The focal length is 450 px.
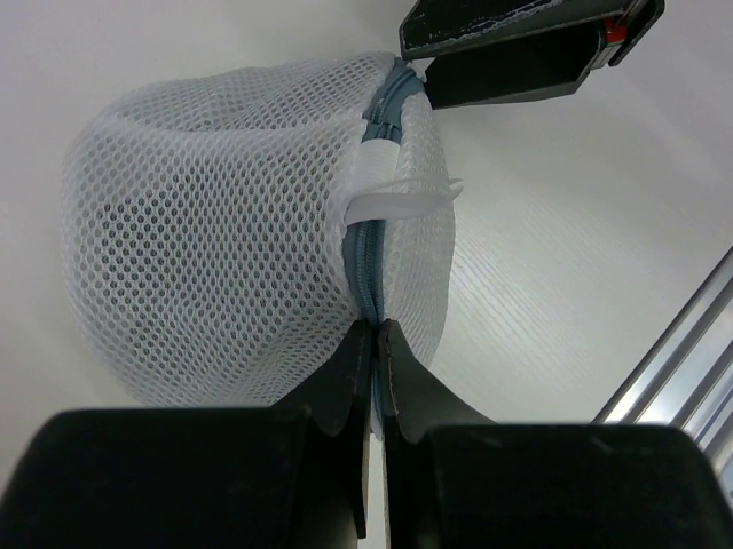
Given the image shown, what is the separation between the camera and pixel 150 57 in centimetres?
29.9

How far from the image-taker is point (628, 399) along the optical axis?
1.041 feet

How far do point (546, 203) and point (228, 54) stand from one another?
0.25 meters

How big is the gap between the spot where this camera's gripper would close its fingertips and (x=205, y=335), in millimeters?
62

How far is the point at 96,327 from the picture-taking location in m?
0.16

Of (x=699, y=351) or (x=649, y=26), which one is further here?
(x=699, y=351)

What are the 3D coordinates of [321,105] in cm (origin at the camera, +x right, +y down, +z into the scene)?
(-1.8, -6.0, 15.7)

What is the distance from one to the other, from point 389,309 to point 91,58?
28.6 centimetres

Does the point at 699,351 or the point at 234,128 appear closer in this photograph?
the point at 234,128

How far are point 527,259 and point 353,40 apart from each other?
0.20 metres

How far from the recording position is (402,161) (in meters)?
0.15

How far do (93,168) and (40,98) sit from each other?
0.18m

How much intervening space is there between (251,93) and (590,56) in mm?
149

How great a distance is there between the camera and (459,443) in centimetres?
3.2

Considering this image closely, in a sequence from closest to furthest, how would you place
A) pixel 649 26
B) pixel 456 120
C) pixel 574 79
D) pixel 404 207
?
1. pixel 404 207
2. pixel 649 26
3. pixel 574 79
4. pixel 456 120

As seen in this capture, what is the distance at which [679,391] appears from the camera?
32.4 centimetres

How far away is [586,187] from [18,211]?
38.6 centimetres

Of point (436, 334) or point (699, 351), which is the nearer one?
point (436, 334)

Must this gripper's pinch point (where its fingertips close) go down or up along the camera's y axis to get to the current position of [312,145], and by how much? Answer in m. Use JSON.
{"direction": "up", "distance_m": 0.061}

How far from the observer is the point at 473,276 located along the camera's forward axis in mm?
312

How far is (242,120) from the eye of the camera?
0.536 ft

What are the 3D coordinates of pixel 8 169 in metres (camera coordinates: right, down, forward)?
(-0.227, -0.066, 0.276)

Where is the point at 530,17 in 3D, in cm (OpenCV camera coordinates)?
(5.6, -9.1, 15.6)

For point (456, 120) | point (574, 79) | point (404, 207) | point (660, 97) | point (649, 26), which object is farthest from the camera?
point (660, 97)

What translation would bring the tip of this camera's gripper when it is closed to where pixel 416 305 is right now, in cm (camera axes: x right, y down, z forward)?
(1.6, -0.7, 2.5)

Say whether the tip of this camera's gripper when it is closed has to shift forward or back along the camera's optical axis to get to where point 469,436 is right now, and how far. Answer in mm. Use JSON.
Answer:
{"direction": "back", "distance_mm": 116}

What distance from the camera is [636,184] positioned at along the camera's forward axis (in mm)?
341
